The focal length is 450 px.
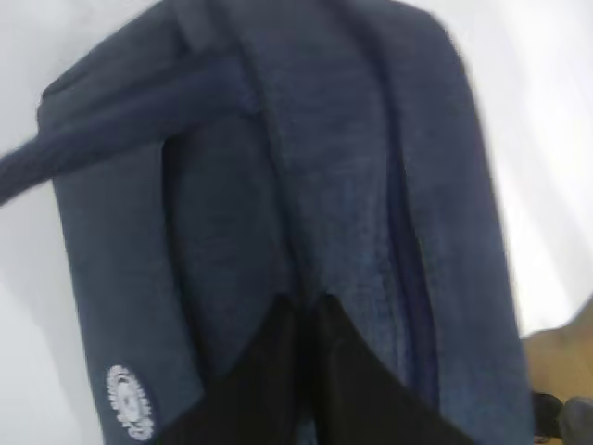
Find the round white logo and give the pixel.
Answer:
(131,401)

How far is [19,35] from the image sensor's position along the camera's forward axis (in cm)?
25.7

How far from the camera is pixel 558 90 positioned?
0.465 meters

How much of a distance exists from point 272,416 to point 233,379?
14 mm

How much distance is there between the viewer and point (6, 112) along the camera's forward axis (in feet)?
0.814

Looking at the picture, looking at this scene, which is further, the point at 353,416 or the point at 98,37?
the point at 98,37

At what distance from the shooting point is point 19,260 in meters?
0.247

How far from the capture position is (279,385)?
7.8 centimetres

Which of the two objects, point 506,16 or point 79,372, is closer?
point 79,372

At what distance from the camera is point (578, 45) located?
0.491 m

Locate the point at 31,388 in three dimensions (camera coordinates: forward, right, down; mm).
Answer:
(242, -140, 95)

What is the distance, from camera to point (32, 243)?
9.85 inches

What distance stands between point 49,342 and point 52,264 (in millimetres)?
42

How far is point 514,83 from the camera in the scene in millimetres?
436

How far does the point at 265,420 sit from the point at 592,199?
1.655 feet

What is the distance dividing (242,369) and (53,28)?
0.259 m

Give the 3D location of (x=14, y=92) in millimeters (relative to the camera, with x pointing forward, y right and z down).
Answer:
(252, -154, -63)

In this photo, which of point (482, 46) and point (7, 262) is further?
point (482, 46)

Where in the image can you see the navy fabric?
(306, 177)
